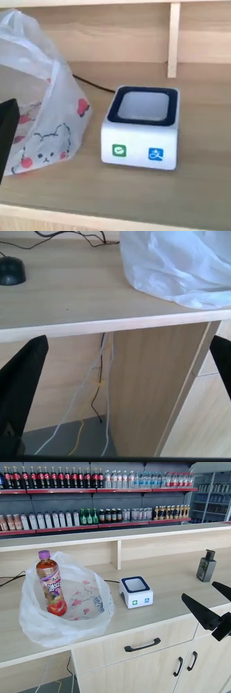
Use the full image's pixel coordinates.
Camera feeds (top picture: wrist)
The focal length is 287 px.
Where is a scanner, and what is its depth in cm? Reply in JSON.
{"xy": [141, 127], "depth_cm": 35.1}
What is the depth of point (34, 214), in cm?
32.4
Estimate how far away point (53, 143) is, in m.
0.377
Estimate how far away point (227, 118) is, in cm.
47.2
